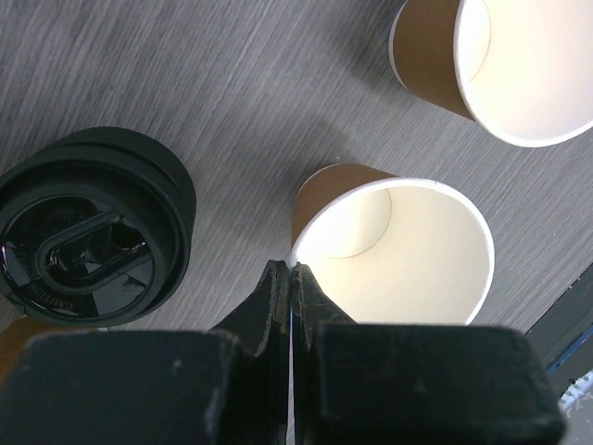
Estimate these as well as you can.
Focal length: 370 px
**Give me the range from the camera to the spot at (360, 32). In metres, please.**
about 0.205 metres

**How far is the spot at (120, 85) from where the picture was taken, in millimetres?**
about 192 millimetres

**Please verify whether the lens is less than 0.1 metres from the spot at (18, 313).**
no

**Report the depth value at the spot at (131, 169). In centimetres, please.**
about 15.8 centimetres

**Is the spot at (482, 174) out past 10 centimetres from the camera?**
yes

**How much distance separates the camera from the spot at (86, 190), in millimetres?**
about 145 millimetres

